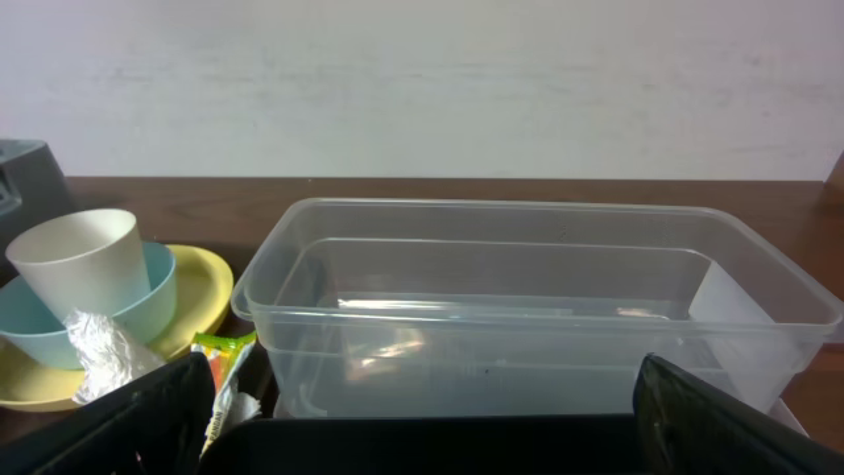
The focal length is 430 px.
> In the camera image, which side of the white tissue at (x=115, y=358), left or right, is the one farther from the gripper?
Left.
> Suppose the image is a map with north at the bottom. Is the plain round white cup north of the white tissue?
No.
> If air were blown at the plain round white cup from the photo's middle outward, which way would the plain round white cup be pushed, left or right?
Left.
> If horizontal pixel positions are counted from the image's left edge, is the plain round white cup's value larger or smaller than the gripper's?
Smaller.
